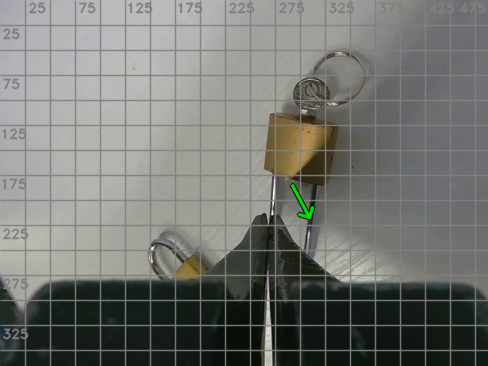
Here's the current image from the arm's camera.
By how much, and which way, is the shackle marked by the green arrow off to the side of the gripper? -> 2.0 centimeters right
